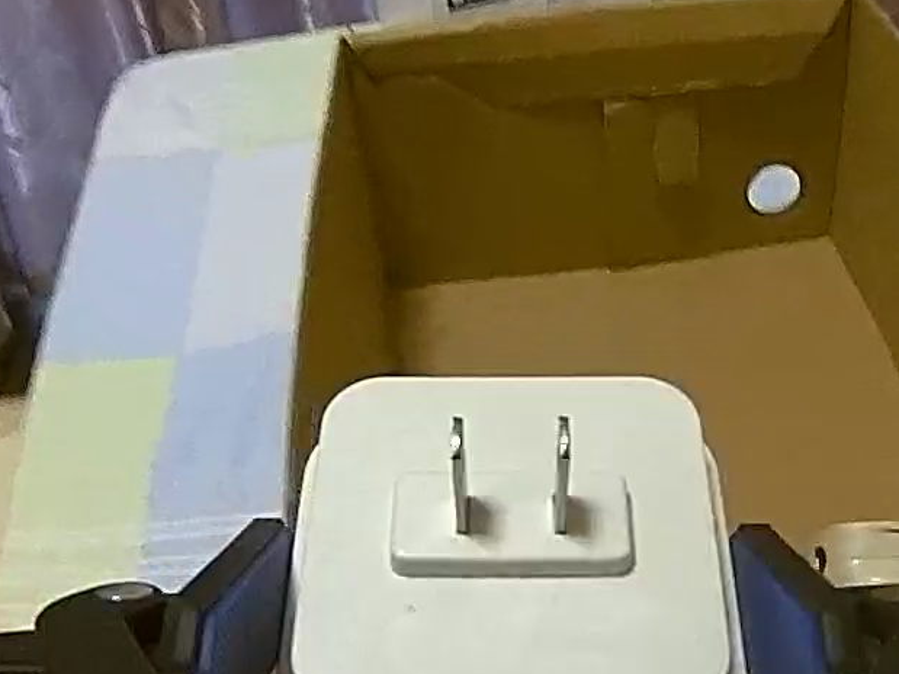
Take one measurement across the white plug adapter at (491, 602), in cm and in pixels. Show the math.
Physical size ≈ 5.4 cm
Edge pixels: (288, 606), (737, 599)
Apparent size = √((737 - 288)² + (606 - 599)²) = 449 px
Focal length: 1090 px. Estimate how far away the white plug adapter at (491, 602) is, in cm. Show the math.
Distance from the camera = focal length · physical size / apparent size = 1090 · 5.4 / 449 = 13.1 cm
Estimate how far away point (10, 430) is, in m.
0.82
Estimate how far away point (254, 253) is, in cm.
52.3
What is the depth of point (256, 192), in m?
0.56
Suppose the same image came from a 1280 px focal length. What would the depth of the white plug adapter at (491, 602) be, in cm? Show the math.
Distance from the camera = focal length · physical size / apparent size = 1280 · 5.4 / 449 = 15.4 cm
